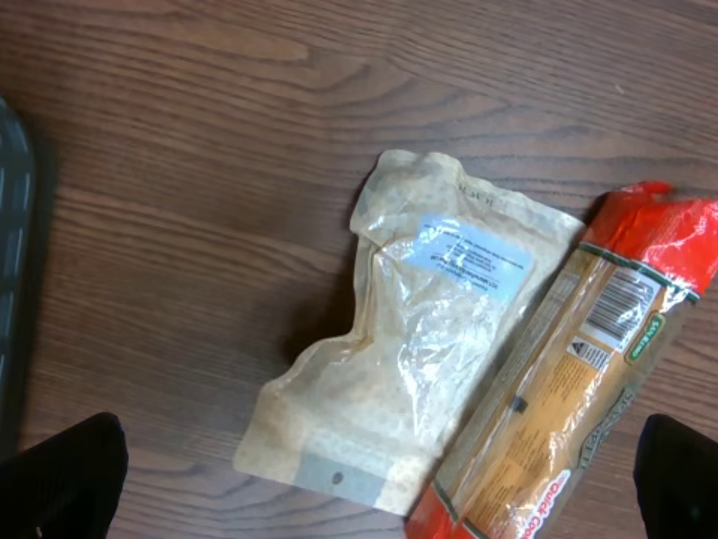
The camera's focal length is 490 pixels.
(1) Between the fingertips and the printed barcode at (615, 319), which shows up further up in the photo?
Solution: the printed barcode at (615, 319)
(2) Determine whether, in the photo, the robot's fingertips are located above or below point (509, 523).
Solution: above
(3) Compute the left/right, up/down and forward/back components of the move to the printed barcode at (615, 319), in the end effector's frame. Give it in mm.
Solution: right by 136; down by 71; forward by 161
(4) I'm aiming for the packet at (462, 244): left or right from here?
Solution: right
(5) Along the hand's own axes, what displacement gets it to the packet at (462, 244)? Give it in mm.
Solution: right by 53; down by 39; forward by 193
